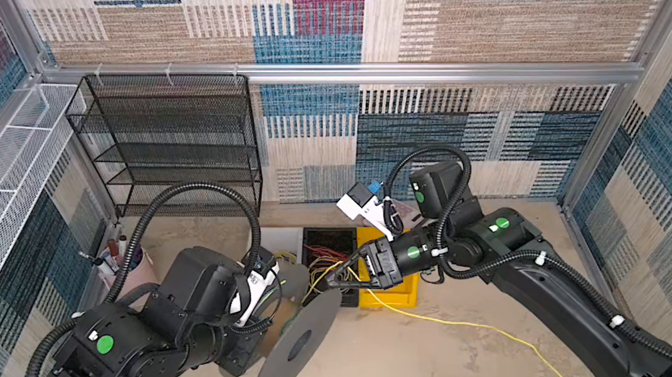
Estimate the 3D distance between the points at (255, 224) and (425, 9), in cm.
63.7
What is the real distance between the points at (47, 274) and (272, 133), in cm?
56.8
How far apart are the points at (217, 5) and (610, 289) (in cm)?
105.4
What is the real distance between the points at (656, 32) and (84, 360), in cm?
111.5
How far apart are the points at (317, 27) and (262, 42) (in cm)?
11.3
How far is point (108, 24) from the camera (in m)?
0.899
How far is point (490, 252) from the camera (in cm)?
54.0
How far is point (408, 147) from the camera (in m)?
1.164
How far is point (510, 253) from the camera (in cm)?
52.8
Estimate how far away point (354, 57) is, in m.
0.975
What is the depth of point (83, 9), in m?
0.876
